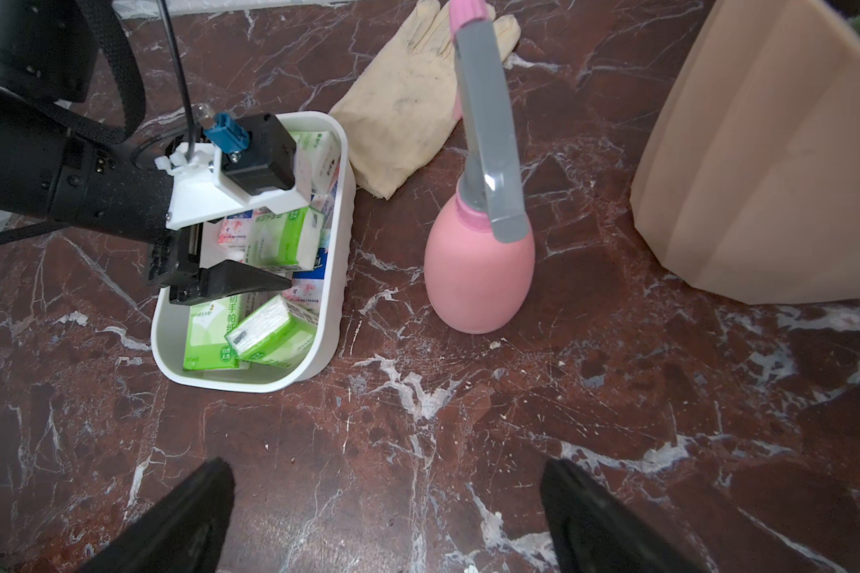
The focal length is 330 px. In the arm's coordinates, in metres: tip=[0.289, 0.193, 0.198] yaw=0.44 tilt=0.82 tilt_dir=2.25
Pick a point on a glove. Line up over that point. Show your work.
Glove: at (399, 108)
Going straight down, the gripper lands at: (445, 427)
Error right in the image ~ -0.034 m
Error up in the image ~ 0.310 m
Image right, in the arm's axes = (cos(yaw), sin(yaw)) = (cos(0.44), sin(0.44)) = (0.905, 0.426)
Image up, in the arm's axes = (-sin(yaw), cos(yaw)) = (-0.426, 0.905)
Move = error right * image right + error up * image up = -0.034 * (0.905, 0.426) + 0.310 * (-0.426, 0.905) = (-0.163, 0.266) m
New position = tip + move = (0.289, 0.193) + (-0.163, 0.266) = (0.126, 0.459) m
Distance to move = sqrt((-0.163)**2 + 0.266**2) = 0.312 m
Already lined up (within 0.02 m)? 0.312 >= 0.02, so no
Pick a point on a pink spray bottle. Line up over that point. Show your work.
Pink spray bottle: at (477, 274)
Going straight down, the gripper lands at: (445, 427)
Error right in the image ~ 0.033 m
Error up in the image ~ 0.086 m
Image right, in the arm's axes = (cos(yaw), sin(yaw)) = (cos(0.44), sin(0.44)) = (0.905, 0.426)
Image up, in the arm's axes = (-sin(yaw), cos(yaw)) = (-0.426, 0.905)
Move = error right * image right + error up * image up = 0.033 * (0.905, 0.426) + 0.086 * (-0.426, 0.905) = (-0.007, 0.092) m
New position = tip + move = (0.289, 0.193) + (-0.007, 0.092) = (0.282, 0.285) m
Distance to move = sqrt((-0.007)**2 + 0.092**2) = 0.092 m
Already lined up (within 0.02 m)? 0.092 >= 0.02, so no
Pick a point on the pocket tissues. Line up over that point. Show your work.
Pocket tissues: at (264, 335)
Going straight down, the gripper lands at: (445, 427)
Error right in the image ~ -0.125 m
Error up in the image ~ 0.062 m
Image right, in the arm's axes = (cos(yaw), sin(yaw)) = (cos(0.44), sin(0.44)) = (0.905, 0.426)
Image up, in the arm's axes = (-sin(yaw), cos(yaw)) = (-0.426, 0.905)
Move = error right * image right + error up * image up = -0.125 * (0.905, 0.426) + 0.062 * (-0.426, 0.905) = (-0.140, 0.003) m
New position = tip + move = (0.289, 0.193) + (-0.140, 0.003) = (0.149, 0.196) m
Distance to move = sqrt((-0.140)**2 + 0.003**2) = 0.140 m
Already lined up (within 0.02 m)? 0.140 >= 0.02, so no
